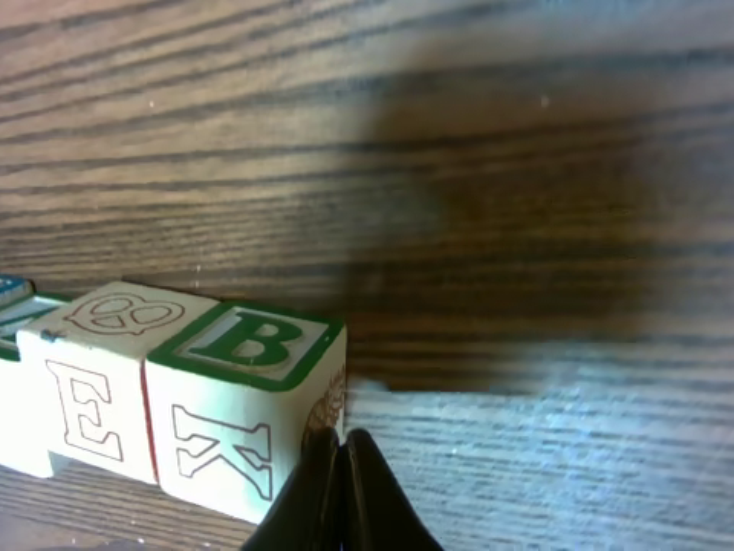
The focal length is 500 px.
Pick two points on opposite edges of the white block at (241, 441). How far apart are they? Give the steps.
Physical size: about 4.3 cm
Edges: (238, 517), (249, 304)
Apparent size = sqrt((249 - 238)^2 + (517 - 304)^2) = 213 px
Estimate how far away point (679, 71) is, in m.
0.073
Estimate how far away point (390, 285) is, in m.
0.100
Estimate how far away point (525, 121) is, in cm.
8.2
